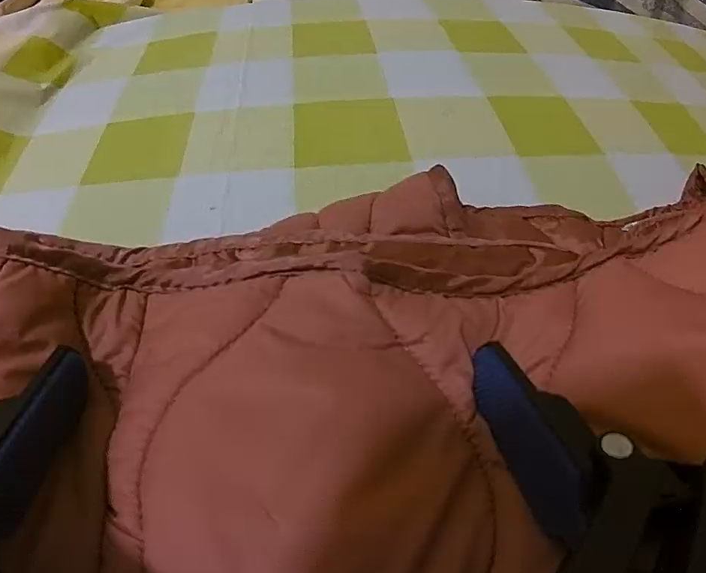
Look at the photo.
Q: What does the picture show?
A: A gripper's two blue-padded fingers are over a reddish quilted garment lying on a green-and-white checked cloth.
Q: Which is nearer in depth, the rust-red quilted jacket seen at (355, 365) or point (350, 269)?
A: The rust-red quilted jacket seen at (355, 365).
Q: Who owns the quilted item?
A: I can't tell from the photo who owns it.
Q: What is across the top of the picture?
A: A green-and-white checked cloth.
Q: How far is point (572, 73) from where the picture was taken? Roughly is fine.
A: 28 centimeters.
Q: Tell me if the green-and-white checked bed cover seen at (280, 103) is nearer to the camera than 50 centimeters. Yes or no?
A: Yes.
Q: How far is point (497, 232) from where the picture was taken? Roughly is fine.
A: 17 centimeters.
